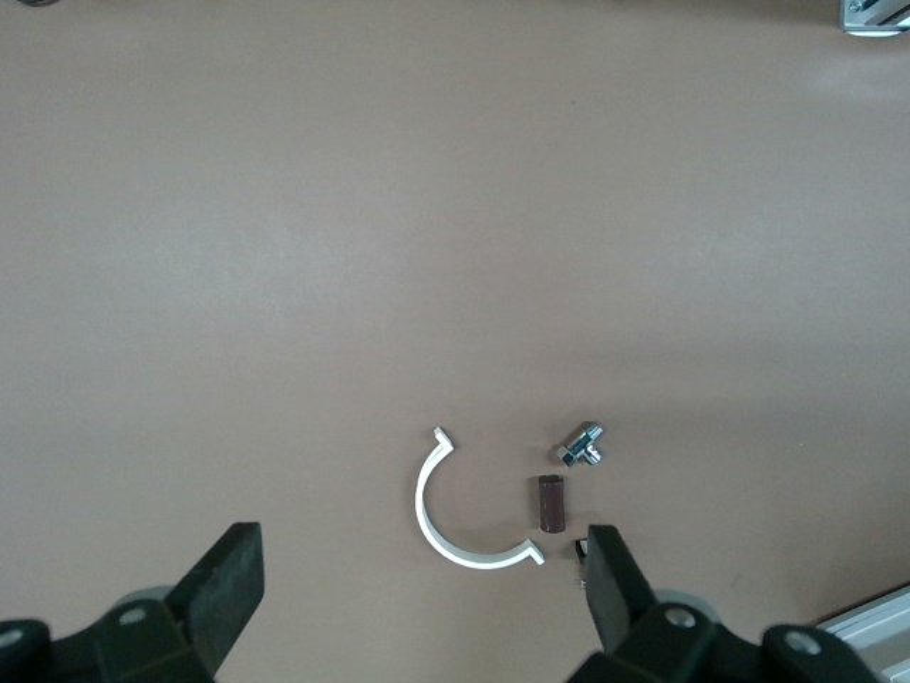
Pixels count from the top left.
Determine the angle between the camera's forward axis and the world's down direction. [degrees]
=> Roughly 4°
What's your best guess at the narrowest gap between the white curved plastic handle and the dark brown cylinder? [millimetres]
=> Roughly 22 millimeters
